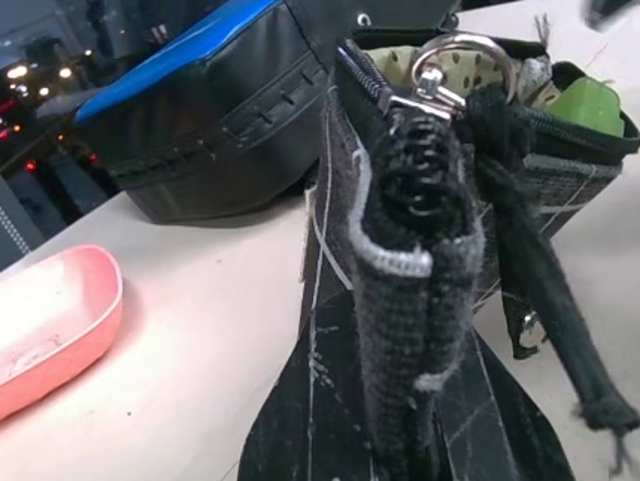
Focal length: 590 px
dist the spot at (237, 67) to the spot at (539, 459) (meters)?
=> It comes to 0.359 meters.
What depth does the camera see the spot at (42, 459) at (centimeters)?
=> About 28.5 centimeters from the camera.
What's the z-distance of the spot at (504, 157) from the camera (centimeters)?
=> About 8.7 centimeters from the camera.
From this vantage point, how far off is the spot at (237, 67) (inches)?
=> That's 15.1 inches.
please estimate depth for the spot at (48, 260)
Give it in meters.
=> It's 0.420 meters away.
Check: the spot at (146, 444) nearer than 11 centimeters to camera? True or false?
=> False.
